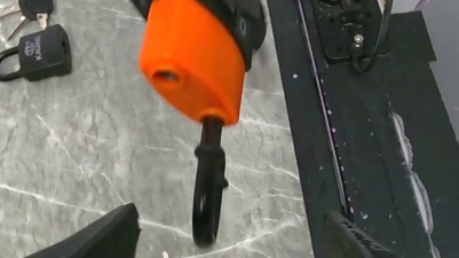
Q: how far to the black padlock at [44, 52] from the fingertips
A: 414 millimetres
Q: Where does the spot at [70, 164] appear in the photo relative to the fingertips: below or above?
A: above
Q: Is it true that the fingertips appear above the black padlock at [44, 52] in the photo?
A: no
